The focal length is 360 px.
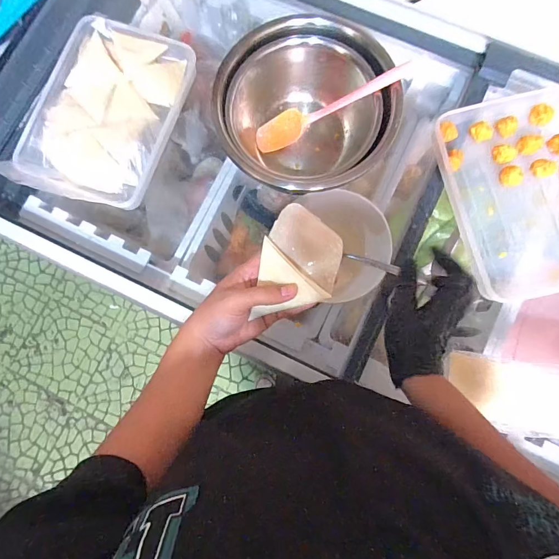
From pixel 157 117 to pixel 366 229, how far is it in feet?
1.239

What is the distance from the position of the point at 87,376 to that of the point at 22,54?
1.052 meters

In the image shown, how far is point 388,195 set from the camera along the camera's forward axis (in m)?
0.713

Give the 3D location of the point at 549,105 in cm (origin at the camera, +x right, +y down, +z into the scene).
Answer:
(40.4, -25.9, 57.0)

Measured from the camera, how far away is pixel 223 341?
381 millimetres

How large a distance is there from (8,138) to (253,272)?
20.44 inches

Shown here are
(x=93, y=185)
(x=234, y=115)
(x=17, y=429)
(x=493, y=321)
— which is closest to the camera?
(x=234, y=115)

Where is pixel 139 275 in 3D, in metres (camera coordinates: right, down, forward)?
(-0.237, -0.007, 0.606)

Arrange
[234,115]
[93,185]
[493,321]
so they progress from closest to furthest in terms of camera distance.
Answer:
[234,115]
[93,185]
[493,321]

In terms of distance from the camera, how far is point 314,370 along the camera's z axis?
0.525 meters

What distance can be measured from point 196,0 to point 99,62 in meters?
0.240

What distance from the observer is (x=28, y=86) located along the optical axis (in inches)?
23.32

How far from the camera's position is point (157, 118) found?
58.2 centimetres

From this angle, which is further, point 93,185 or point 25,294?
point 25,294

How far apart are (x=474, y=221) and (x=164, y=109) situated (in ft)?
1.701

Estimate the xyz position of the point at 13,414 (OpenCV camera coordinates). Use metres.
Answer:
(-0.952, 0.485, 1.254)

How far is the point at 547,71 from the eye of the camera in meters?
0.589

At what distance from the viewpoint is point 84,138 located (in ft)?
1.854

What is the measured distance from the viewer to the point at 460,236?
55.1 centimetres

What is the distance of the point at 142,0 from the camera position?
0.695 metres

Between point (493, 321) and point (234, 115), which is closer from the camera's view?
point (234, 115)

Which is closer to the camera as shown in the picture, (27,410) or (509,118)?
(509,118)

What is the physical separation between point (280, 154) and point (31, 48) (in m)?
0.442
